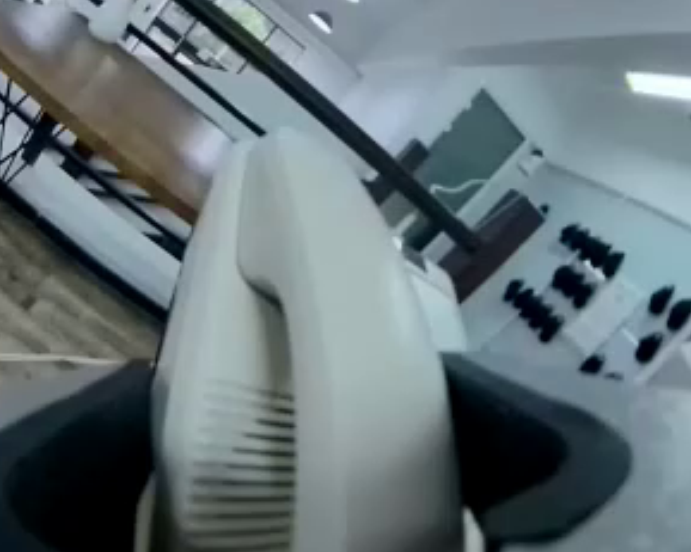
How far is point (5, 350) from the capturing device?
3.023 ft

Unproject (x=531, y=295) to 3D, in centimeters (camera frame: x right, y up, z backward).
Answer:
(215.1, -28.0, -414.5)

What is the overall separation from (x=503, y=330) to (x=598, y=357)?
116.4 cm

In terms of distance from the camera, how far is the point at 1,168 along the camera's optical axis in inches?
43.96

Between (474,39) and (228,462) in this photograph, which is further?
(474,39)

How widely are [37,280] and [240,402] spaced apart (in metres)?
1.614

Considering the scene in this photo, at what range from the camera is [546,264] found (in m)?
4.180

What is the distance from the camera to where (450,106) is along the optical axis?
4.271 meters

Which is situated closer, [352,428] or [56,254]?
[352,428]

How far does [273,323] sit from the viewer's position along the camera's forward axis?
89 millimetres

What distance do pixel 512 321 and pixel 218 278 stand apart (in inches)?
179.00

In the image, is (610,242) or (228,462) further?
(610,242)

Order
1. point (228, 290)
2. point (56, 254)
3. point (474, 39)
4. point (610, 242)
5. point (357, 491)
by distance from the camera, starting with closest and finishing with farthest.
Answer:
point (357, 491)
point (228, 290)
point (56, 254)
point (474, 39)
point (610, 242)

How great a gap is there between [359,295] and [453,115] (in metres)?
4.914

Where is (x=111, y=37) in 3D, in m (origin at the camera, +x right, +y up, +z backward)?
(-0.785, 0.789, -0.874)

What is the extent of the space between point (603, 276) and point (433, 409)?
437.9 cm

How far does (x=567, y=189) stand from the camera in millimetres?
4398

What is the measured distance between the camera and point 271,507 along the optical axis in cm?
7.8

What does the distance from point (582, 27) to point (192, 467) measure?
2761 millimetres

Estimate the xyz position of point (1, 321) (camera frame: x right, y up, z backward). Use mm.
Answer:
(-1176, -233, -947)

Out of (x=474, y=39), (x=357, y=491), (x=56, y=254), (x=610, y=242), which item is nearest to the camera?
(x=357, y=491)

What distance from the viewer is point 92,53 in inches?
29.94

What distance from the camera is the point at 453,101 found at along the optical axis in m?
4.247
